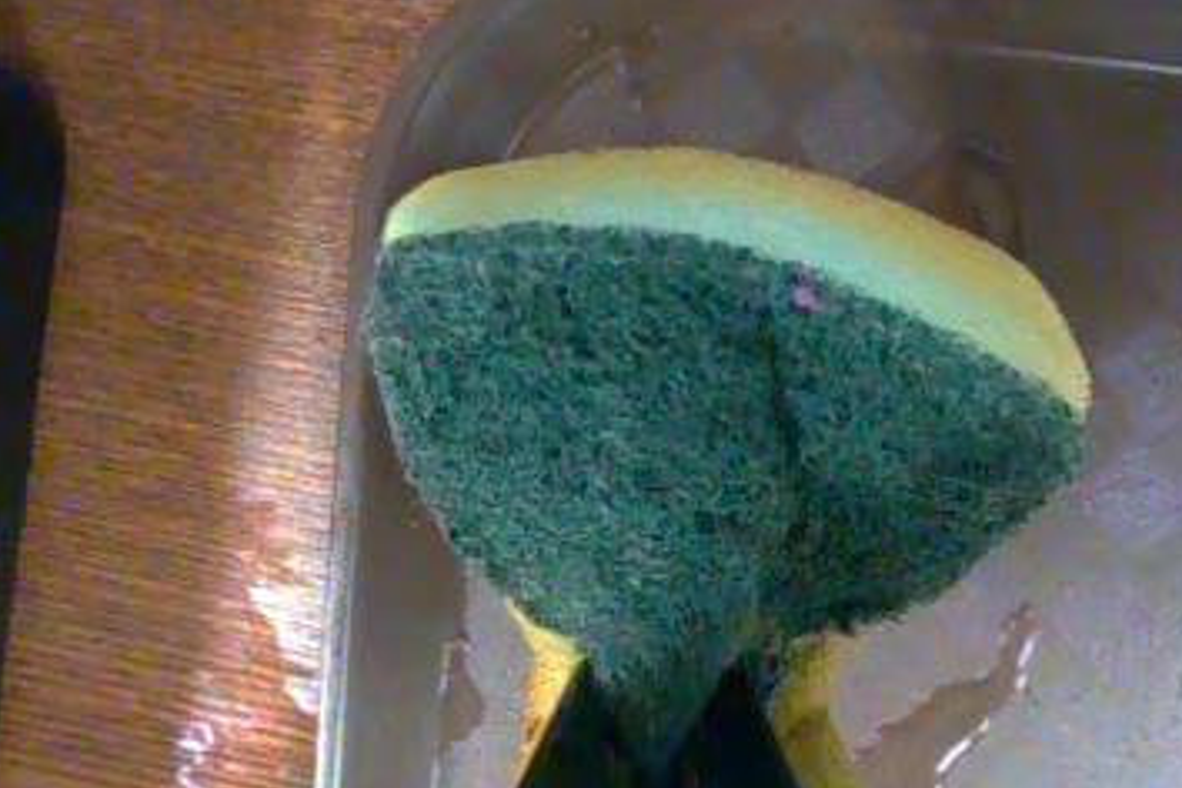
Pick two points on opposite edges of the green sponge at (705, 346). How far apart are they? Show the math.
True size ≈ 4.3 cm
Edge pixels: (590, 153), (867, 618)
Apparent size = √((867 - 590)² + (618 - 153)²) = 541 px
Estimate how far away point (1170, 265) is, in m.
0.143
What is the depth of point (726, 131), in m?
0.149
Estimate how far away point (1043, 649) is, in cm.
15.4
